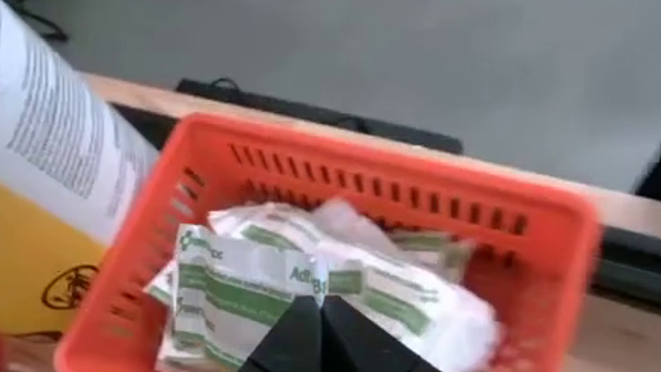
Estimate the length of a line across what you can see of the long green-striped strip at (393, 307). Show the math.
Physical span ≈ 2.2 cm
Edges: (365, 292), (425, 325)
Span in pixels = √((425 − 365)² + (325 − 292)²) = 68 px
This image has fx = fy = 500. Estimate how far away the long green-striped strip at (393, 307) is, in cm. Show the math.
Depth = focal length × physical span ÷ span in pixels = 500 × 2.2 ÷ 68 = 16.2 cm
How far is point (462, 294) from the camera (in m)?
0.155
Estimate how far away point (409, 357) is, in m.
0.075
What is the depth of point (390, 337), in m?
0.082
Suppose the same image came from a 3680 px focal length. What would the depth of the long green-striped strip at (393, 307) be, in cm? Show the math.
Depth = focal length × physical span ÷ span in pixels = 3680 × 2.2 ÷ 68 = 119.1 cm
